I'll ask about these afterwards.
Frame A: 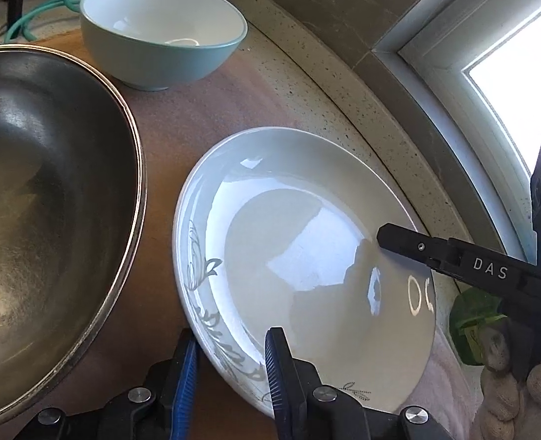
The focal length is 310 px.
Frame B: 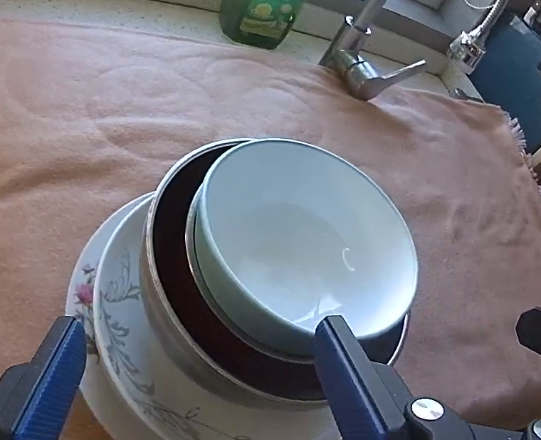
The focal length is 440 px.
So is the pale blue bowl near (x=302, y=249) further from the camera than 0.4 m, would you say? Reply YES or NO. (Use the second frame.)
NO

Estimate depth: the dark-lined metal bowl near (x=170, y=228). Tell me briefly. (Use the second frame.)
0.178 m.

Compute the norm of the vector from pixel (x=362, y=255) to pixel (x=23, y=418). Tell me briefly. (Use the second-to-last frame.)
roughly 0.221 m

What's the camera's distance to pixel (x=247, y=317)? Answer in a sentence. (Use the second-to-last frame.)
It's 0.145 m away.

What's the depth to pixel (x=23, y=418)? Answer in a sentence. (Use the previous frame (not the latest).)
It's roughly 0.078 m from the lens.

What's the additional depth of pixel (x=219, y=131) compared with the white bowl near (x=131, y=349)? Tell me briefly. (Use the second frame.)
Around 0.165 m deeper.

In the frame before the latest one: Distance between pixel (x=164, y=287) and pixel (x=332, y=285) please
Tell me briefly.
Estimated: 0.103 m.

